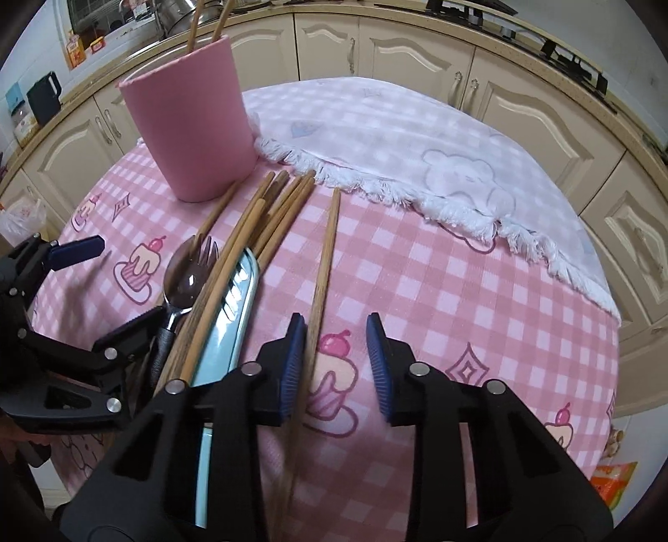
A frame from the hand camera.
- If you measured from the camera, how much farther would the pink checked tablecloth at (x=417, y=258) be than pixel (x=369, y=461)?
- About 56 mm
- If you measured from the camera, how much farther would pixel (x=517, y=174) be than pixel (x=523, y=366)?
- About 77 mm
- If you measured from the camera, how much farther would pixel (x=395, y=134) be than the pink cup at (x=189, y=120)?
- About 88 mm
